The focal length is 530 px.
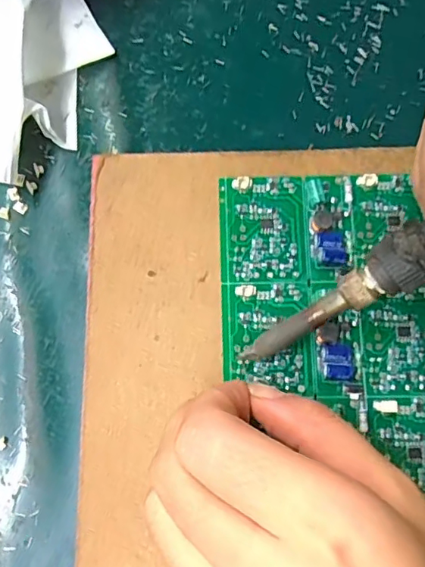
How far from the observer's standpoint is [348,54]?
0.898 ft

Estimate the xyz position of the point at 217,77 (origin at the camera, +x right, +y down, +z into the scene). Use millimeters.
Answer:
(1, -99, 270)

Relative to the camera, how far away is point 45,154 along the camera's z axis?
25.4cm

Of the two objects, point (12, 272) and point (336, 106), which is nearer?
point (12, 272)

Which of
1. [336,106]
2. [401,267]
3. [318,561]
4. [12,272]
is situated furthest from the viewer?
[336,106]

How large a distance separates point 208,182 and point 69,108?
0.083 metres

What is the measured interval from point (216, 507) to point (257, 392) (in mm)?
49

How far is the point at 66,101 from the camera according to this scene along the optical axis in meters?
0.260

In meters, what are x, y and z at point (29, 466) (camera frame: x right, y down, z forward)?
(-0.078, 0.079, 0.215)

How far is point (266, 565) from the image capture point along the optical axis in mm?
125

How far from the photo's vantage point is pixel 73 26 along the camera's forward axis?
0.269m

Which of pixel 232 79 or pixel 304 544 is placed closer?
pixel 304 544

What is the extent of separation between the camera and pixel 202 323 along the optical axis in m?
0.218

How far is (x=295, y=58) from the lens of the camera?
0.273 metres

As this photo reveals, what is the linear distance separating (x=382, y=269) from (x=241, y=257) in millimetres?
62

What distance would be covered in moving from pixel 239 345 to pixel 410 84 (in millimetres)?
159

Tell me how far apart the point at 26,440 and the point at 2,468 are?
1.5cm

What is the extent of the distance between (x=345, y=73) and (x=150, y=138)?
99 millimetres

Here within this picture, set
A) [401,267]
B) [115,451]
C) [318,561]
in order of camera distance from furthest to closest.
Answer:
[115,451] → [401,267] → [318,561]

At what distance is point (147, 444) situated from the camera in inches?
8.04

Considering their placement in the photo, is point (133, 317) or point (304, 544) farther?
point (133, 317)

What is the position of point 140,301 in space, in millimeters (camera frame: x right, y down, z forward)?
(-31, 9, 220)

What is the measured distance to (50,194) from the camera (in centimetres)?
25.0
